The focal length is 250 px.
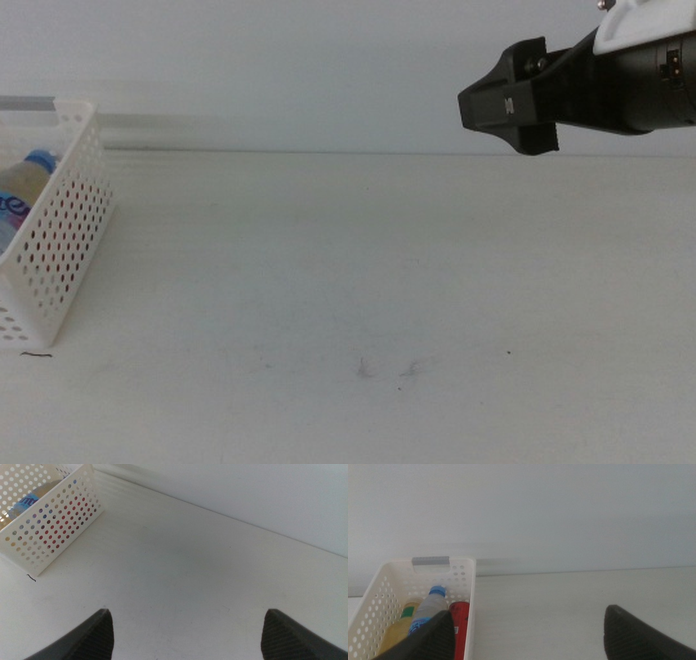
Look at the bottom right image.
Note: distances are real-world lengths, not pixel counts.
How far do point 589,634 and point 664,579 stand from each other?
28.8 centimetres

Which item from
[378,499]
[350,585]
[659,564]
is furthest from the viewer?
[659,564]

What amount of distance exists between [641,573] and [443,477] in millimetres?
559

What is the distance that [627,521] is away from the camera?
61.3 centimetres

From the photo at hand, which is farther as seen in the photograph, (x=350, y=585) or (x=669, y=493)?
(x=350, y=585)

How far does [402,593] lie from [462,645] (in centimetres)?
19.4

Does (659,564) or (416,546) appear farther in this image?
(659,564)

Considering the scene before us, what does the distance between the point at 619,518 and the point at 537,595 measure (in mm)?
277

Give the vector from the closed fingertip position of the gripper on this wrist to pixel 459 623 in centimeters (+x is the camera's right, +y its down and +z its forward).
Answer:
(-13.3, 9.0, 36.9)

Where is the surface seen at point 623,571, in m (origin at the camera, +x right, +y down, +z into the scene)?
(0.278, 0.023, 0.691)

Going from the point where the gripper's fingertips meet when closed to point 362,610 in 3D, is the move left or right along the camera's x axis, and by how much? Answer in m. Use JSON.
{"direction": "left", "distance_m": 0.272}

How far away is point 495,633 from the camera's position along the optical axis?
1.758ft

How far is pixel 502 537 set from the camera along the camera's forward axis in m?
0.606

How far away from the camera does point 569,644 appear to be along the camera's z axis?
20.35 inches

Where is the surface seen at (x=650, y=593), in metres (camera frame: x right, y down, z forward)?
(0.318, 0.077, 0.625)

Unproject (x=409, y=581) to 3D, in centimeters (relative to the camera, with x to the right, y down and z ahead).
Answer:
(-24.5, 3.9, 52.6)

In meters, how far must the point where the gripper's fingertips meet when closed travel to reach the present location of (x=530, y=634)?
0.435

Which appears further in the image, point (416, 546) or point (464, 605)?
point (416, 546)

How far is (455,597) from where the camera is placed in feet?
1.862

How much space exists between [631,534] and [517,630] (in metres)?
0.380

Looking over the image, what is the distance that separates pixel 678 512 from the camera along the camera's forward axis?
2.004 ft

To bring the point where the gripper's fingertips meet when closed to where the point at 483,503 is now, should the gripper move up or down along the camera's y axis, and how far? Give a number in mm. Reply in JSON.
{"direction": "up", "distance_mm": 159}

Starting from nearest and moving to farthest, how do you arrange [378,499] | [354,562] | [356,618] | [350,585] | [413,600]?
1. [356,618]
2. [378,499]
3. [413,600]
4. [354,562]
5. [350,585]

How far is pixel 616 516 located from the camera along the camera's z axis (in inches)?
23.61

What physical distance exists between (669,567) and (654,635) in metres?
0.716

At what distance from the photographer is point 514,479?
1.684ft

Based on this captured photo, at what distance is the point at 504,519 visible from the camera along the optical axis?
22.51 inches
